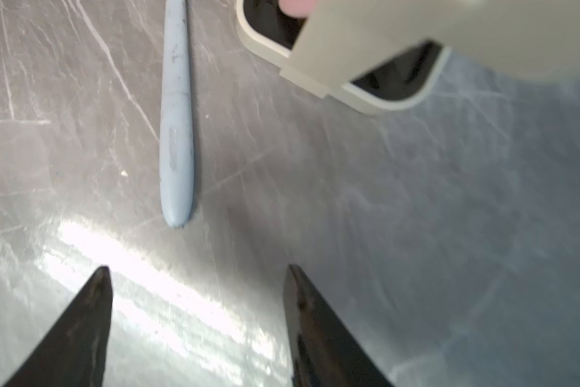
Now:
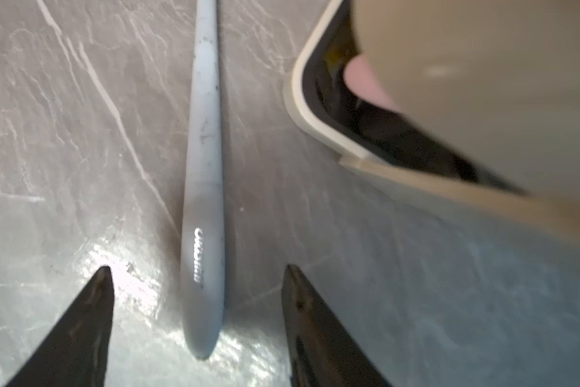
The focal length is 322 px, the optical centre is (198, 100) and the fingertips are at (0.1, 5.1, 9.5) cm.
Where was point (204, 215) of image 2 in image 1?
[175, 116]
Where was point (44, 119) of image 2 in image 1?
[49, 58]
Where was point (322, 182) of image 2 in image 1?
[268, 90]
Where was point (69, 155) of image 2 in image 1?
[69, 85]
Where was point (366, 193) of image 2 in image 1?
[301, 95]
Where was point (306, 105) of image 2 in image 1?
[250, 27]
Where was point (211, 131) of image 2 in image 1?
[180, 52]
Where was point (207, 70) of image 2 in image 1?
[176, 7]
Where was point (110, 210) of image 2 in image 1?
[103, 126]
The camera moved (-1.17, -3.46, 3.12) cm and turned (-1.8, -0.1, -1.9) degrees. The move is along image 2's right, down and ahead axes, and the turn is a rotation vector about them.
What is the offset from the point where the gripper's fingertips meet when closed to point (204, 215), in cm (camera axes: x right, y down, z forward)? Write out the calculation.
Match in image 1: (175, 116)
Lens distortion: small
Without the rotation = (175, 116) rotated by (1.8, 0.1, 1.9) degrees = (175, 105)
Parallax in y = 105 − 215 = -110 px
Pixels from centre = 105 − 100 = 5 px
Depth = (focal length × move down − pixels from centre × move ahead) / parallax = (322 × (-3.46) − 5 × 3.12) / (-110) = (-1114.12 − 15.6) / (-110) = -1129.72 / (-110) = 10.3 cm
Right of the camera ≈ 0.2 cm
Down from the camera ≈ 3.4 cm
Offset = (right, down, depth) − fingertips = (0.2, 3.4, 10.3) − (0.1, 5.1, 9.5) = (0.1, -1.7, 0.8) cm
Would the fingertips close on that exact spot? maybe
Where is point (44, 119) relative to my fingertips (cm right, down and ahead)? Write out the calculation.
Match in image 1: (49, 58)
Lens distortion: small
Without the rotation = (49, 58) rotated by (1.8, 0.1, 1.9) degrees = (51, 43)
Parallax in y = 43 − 119 = -76 px
Pixels from centre = 43 − 100 = -57 px
Depth = (focal length × move down − pixels from centre × move ahead) / parallax = (322 × (-3.46) − (-57) × 3.12) / (-76) = (-1114.12 − (-177.84)) / (-76) = -936.28 / (-76) = 12.3 cm
Right of the camera = (x − centre x) × depth / focal length = (44 − 198) × 12.3 / 322 = -5.9 cm
Down from the camera = (y − centre y) × depth / focal length = (119 − 100) × 12.3 / 322 = 0.7 cm
Offset = (right, down, depth) − fingertips = (-5.9, 0.7, 12.3) − (0.1, 5.1, 9.5) = (-6.0, -4.4, 2.8) cm
Would the fingertips close on that exact spot? no
